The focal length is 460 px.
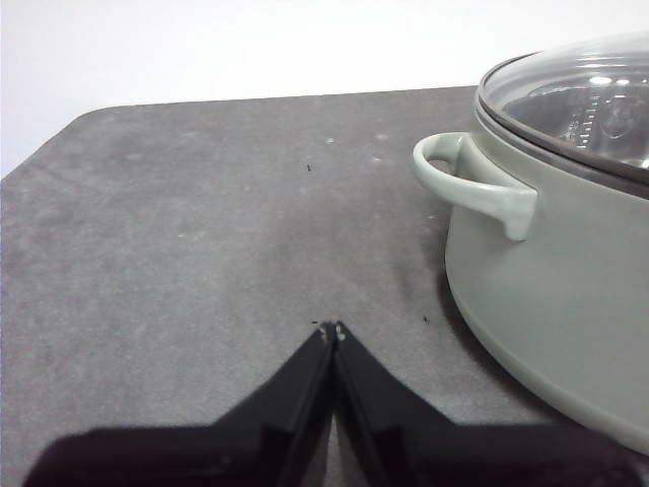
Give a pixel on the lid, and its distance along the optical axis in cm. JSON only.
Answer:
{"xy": [578, 96], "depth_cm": 30.2}

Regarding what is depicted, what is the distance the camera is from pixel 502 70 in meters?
0.278

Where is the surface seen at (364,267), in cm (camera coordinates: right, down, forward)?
(2.5, 1.8, 35.2)

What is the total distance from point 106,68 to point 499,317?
2.319 ft

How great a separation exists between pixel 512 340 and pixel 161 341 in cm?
21.1

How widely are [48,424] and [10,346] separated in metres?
0.081

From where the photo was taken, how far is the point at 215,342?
11.55 inches

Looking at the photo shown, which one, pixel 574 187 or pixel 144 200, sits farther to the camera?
pixel 144 200

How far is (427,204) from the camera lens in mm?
427

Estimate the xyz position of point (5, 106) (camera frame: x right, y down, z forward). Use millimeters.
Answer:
(-518, -219, 731)

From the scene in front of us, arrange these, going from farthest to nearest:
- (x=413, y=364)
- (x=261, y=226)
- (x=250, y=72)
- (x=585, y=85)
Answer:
(x=250, y=72) → (x=261, y=226) → (x=585, y=85) → (x=413, y=364)

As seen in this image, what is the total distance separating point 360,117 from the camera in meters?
0.640

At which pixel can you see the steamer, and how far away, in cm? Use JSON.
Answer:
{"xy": [553, 305], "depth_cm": 20.4}

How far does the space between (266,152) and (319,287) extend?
267 millimetres

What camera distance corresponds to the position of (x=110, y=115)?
707 mm

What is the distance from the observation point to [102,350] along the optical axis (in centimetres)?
29.3

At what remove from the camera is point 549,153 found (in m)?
0.185

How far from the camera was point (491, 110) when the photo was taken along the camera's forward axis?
225mm

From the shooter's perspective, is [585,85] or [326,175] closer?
[585,85]
